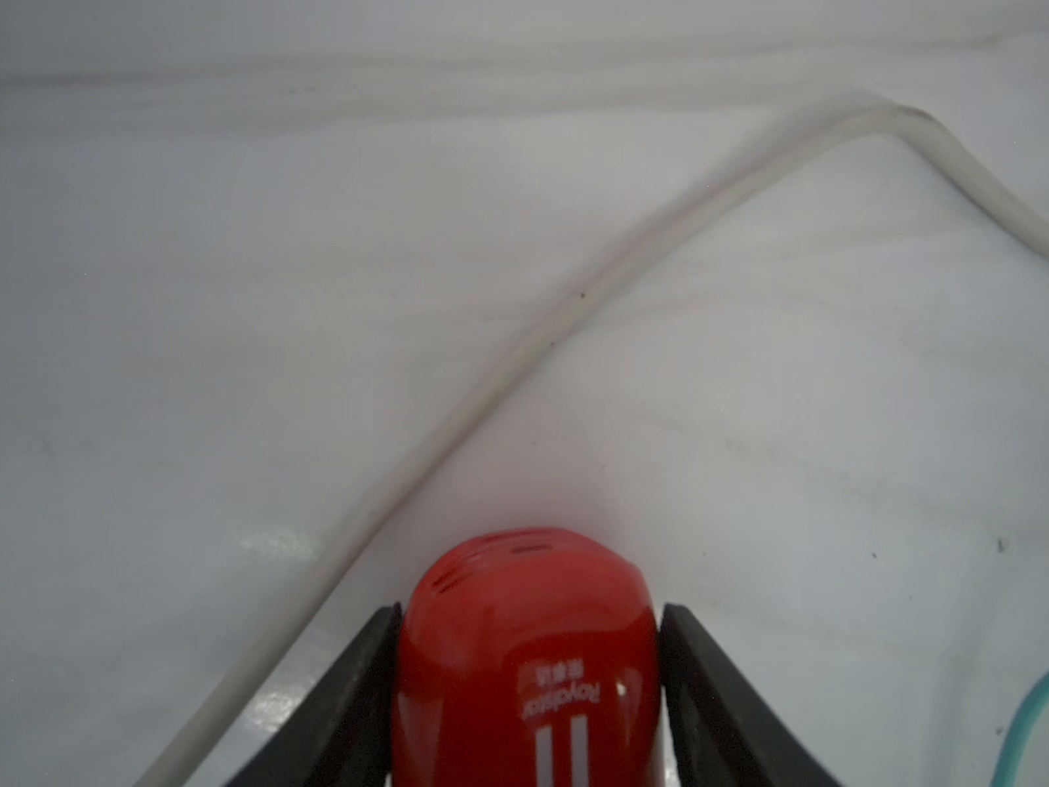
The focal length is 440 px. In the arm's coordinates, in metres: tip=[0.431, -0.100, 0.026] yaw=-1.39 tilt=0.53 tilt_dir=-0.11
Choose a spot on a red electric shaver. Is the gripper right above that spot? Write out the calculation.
Red electric shaver: pixel (525, 667)
Spot straight below the gripper: (535, 633)
Gap right in the picture ~ -0.006 m
Gap up in the picture ~ 0.008 m (as if seen from straight overhead; perspective puts the point's pixel below the landing spot)
Picture right, in the arm's axes = (cos(yaw), sin(yaw)) = (cos(-1.39), sin(-1.39)) = (0.180, -0.984)
Picture up, in the arm's axes = (-sin(yaw), cos(yaw)) = (0.984, 0.180)
Move = gap right * picture right + gap up * picture up = -0.006 * (0.180, -0.984) + 0.008 * (0.984, 0.180) = (0.007, 0.007) m
Goal = tip + move = (0.431, -0.100) + (0.007, 0.007) = (0.438, -0.093) m
Length of the move = sqrt(0.007**2 + 0.007**2) = 0.010 m
Lined up (within 0.02 m)? 0.010 < 0.02, so yes
